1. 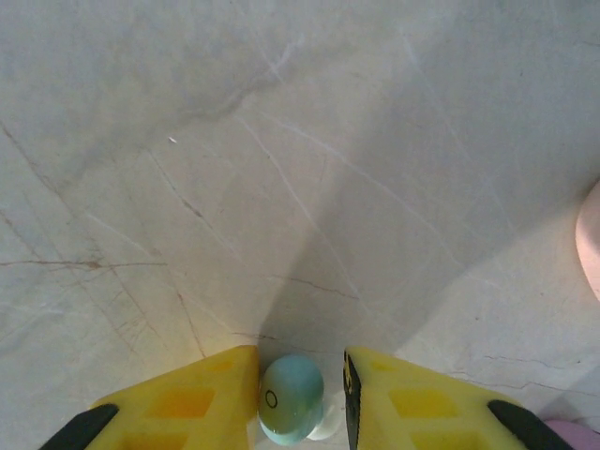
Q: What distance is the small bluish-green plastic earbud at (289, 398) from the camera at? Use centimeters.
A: 8 cm.
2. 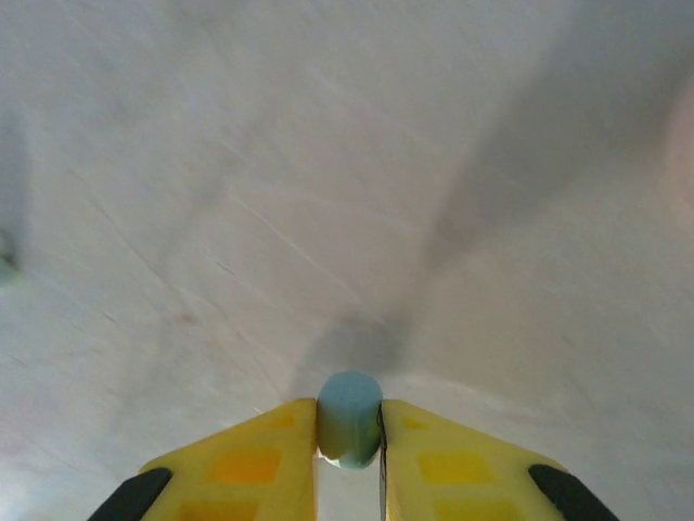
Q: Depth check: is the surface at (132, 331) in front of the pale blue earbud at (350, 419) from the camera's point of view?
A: No.
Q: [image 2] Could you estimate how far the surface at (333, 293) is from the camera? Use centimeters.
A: 11 cm.
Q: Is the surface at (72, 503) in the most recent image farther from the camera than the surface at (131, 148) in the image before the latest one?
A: Yes.
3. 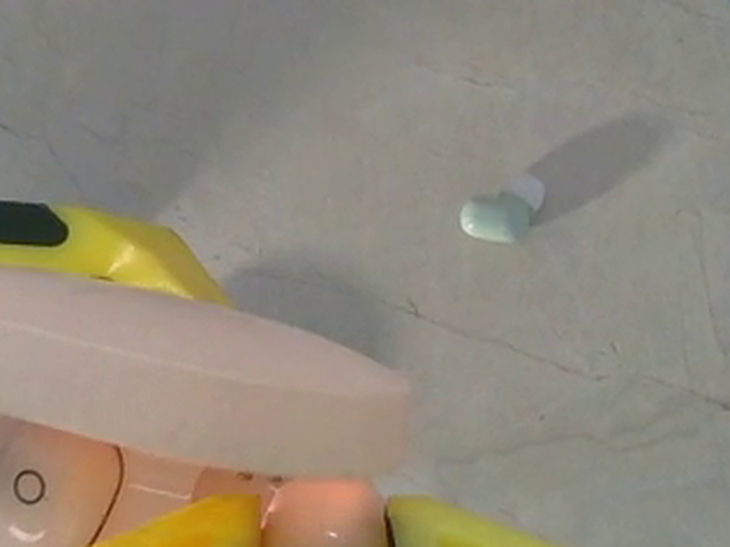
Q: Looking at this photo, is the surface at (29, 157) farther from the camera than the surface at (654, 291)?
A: Yes.
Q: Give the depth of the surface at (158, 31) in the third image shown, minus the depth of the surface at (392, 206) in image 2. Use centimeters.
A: 25 cm.
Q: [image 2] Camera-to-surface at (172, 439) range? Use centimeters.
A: 15 cm.
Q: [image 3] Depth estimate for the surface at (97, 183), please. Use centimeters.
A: 34 cm.
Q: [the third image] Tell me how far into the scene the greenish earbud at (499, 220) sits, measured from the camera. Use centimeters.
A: 29 cm.
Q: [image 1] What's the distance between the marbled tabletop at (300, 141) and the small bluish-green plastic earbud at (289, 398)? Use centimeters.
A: 6 cm.
